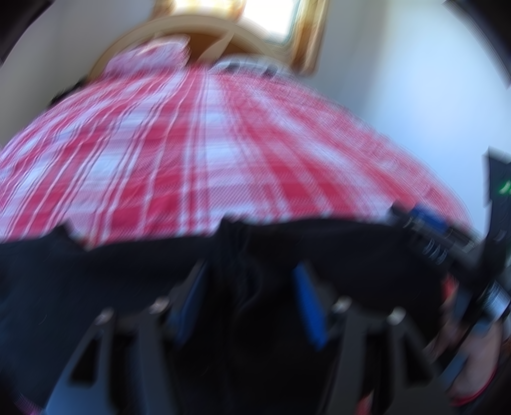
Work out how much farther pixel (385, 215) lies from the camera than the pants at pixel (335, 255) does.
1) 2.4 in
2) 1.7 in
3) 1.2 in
1) 2.4 in
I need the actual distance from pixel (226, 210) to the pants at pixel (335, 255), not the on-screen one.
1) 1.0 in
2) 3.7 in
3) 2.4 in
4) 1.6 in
2) 3.7 in
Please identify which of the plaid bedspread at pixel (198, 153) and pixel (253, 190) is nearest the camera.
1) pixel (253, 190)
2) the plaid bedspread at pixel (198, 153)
1) pixel (253, 190)
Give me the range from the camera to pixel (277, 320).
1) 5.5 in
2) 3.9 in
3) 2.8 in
2) 3.9 in
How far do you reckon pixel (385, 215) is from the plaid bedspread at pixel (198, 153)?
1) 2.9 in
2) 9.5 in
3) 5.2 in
2) 9.5 in
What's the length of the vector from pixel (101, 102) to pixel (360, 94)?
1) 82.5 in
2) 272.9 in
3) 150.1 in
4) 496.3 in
1) 82.5 in
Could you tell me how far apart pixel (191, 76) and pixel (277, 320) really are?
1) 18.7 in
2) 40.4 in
2) 40.4 in
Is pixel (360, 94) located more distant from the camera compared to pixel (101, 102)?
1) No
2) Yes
2) Yes
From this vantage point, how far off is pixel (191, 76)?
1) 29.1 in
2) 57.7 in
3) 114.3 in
1) 29.1 in
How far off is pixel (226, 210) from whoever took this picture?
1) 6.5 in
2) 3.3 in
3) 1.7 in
1) 6.5 in
